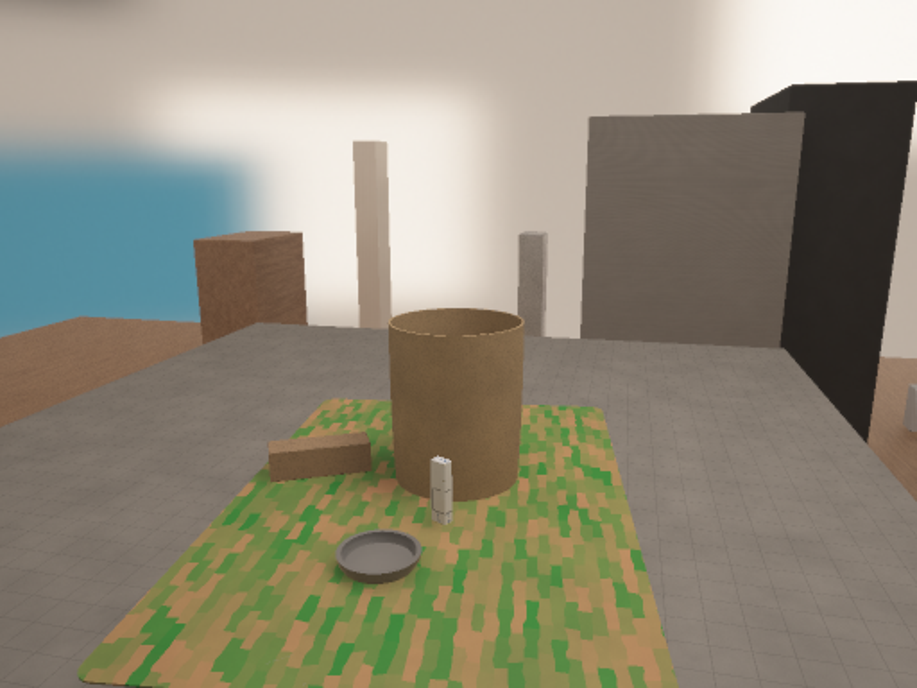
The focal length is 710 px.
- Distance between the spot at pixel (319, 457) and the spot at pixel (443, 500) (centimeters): 17
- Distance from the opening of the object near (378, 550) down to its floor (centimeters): 1
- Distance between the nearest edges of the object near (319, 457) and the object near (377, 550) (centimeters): 15
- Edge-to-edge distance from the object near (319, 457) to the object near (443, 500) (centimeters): 13
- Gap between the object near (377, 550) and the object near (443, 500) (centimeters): 5
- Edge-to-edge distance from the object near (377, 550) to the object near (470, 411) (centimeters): 9
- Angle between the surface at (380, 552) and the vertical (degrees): 89
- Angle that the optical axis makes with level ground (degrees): 14
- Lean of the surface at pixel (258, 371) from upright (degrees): 90
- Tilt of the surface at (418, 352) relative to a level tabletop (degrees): 90
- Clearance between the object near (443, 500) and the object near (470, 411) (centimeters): 3
